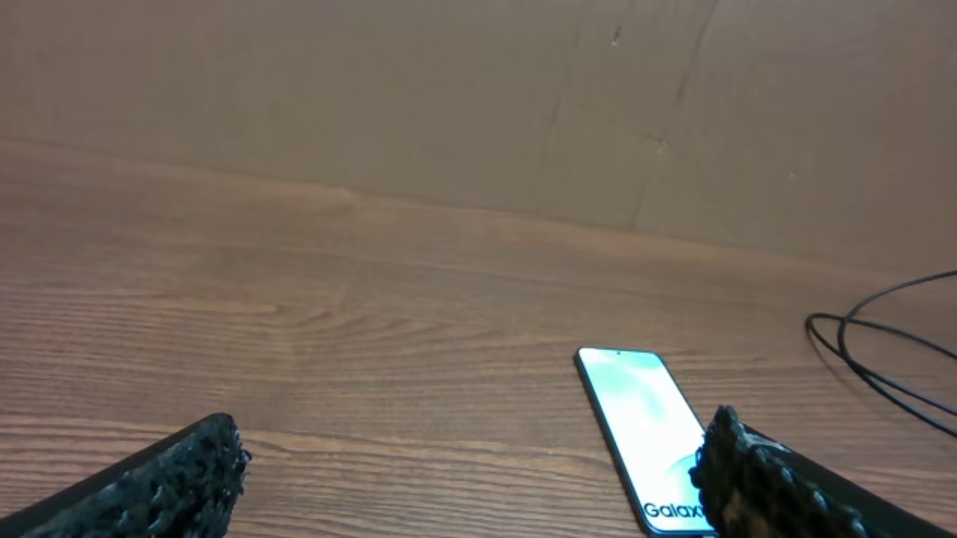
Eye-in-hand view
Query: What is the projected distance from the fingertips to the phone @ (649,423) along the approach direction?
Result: 18.6 centimetres.
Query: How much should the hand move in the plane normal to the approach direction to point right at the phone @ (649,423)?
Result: 11.9 centimetres right; 17.2 centimetres down.
